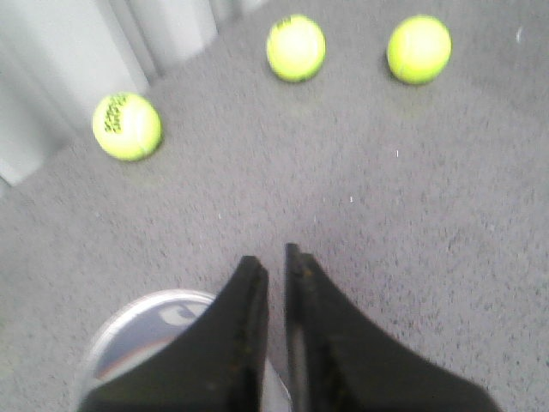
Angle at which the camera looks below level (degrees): 61 deg
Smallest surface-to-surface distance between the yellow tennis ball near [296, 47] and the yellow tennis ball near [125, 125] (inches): 5.5 inches
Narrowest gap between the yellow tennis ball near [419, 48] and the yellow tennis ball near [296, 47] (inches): 2.8 inches
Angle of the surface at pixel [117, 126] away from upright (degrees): 66 deg
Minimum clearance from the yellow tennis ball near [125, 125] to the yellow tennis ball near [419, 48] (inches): 10.4 inches
